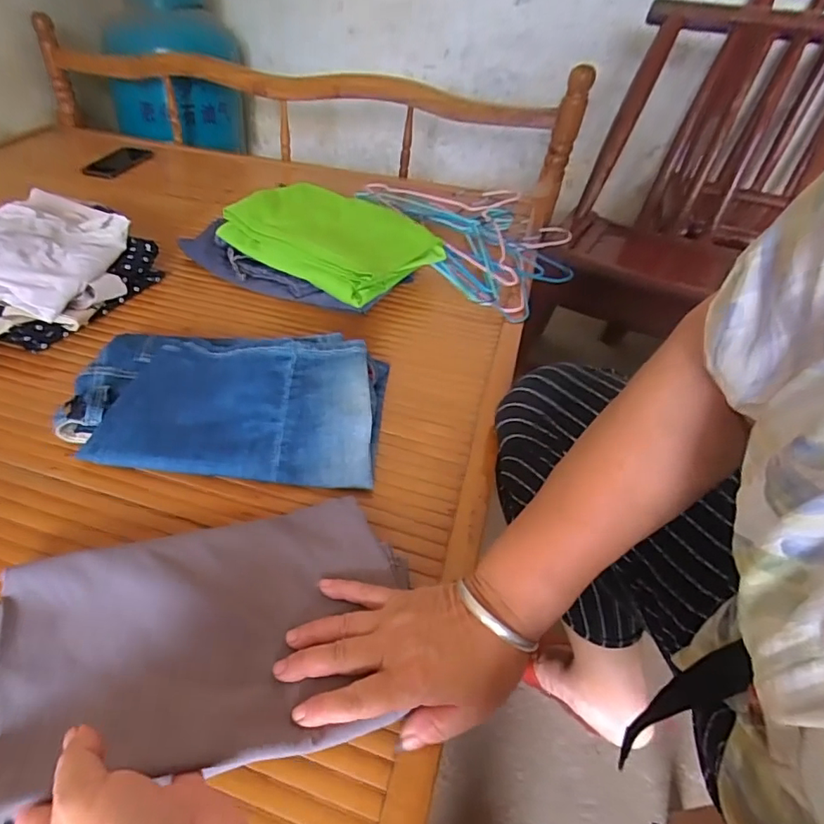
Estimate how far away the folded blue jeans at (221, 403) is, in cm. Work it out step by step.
Opposite edges: (75, 383), (381, 417)
Physical size ≈ 31.5 cm
Size in the image = √((381 - 75)² + (417 - 383)²) = 308 px
Focal length ≈ 520 px
Distance = focal length × physical size / size in the image = 520 × 31.5 / 308 = 53.2 cm
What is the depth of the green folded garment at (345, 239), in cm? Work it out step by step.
Opposite edges: (217, 230), (445, 256)
Physical size ≈ 33.1 cm
Size in the image = √((445 - 217)² + (256 - 230)²) = 229 px
Distance = focal length × physical size / size in the image = 520 × 33.1 / 229 = 75.2 cm
